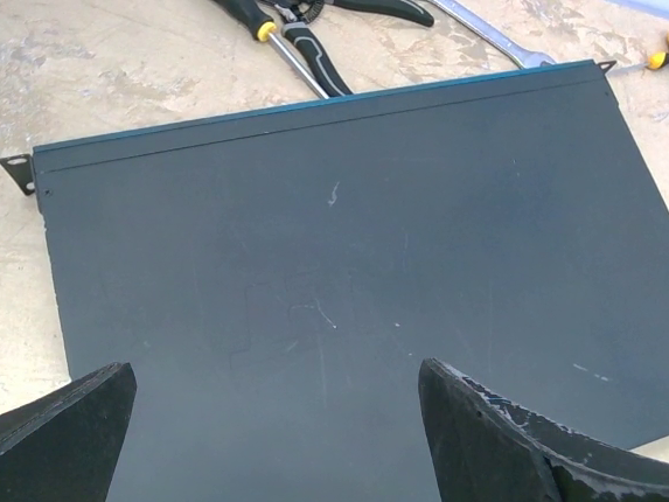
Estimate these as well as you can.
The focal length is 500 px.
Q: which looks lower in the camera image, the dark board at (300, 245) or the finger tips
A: the finger tips
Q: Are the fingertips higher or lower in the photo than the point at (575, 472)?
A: higher
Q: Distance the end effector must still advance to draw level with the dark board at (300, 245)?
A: 6.3 in
